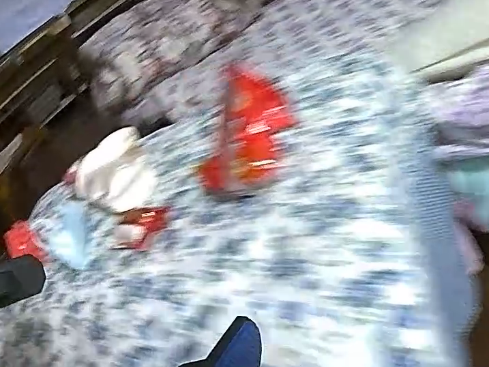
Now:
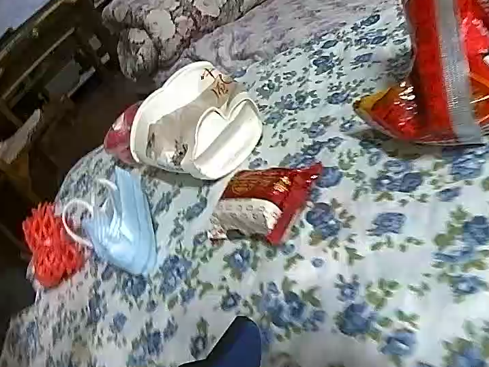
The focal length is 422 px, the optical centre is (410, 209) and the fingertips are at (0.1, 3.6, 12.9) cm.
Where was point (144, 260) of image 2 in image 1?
[79, 260]
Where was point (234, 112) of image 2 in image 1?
[138, 168]
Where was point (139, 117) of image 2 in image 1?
[83, 166]
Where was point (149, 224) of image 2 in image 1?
[85, 238]
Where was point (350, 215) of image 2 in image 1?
[181, 237]
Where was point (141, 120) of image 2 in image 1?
[83, 169]
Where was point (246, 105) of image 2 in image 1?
[146, 163]
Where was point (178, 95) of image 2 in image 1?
[108, 152]
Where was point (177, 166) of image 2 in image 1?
[100, 202]
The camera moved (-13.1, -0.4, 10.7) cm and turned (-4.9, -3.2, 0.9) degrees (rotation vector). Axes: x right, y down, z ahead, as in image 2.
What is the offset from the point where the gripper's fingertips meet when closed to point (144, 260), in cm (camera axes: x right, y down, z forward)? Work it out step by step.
Same point in image 1: (79, 260)
Lens distortion: too large to triangulate
Depth ≈ 20.2 cm
Right of the camera ≈ -15.0 cm
Down from the camera ≈ 2.9 cm
Offset = (right, down, depth) − fingertips = (-15.0, 2.9, 20.2) − (0.1, 3.6, 12.9) = (-15.1, -0.7, 7.3) cm
Between the fingers? no
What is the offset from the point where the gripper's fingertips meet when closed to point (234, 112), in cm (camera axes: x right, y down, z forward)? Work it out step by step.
Same point in image 1: (138, 168)
Lens distortion: too large to triangulate
Depth ≈ 23.2 cm
Right of the camera ≈ -10.5 cm
Down from the camera ≈ -5.8 cm
Offset = (right, down, depth) − fingertips = (-10.5, -5.8, 23.2) − (0.1, 3.6, 12.9) = (-10.6, -9.4, 10.3) cm
Between the fingers? no
